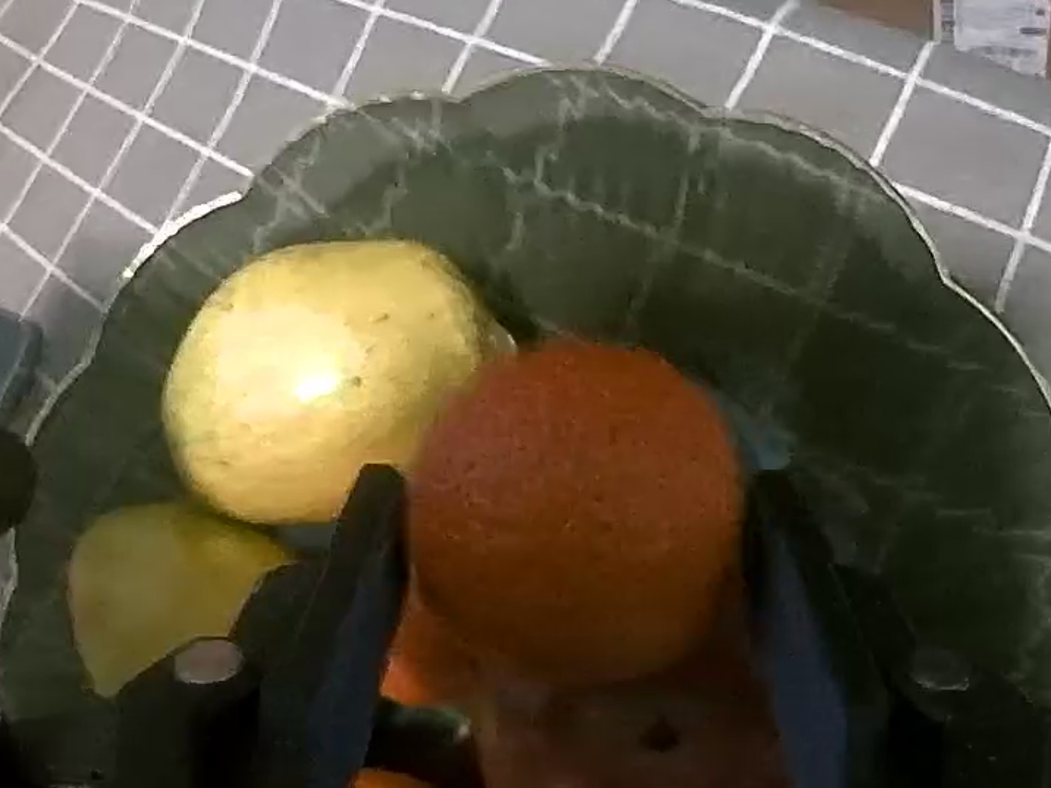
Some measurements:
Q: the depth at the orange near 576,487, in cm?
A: 9.4 centimetres
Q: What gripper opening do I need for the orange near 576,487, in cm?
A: 3.8 centimetres
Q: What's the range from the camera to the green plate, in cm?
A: 24.0 centimetres
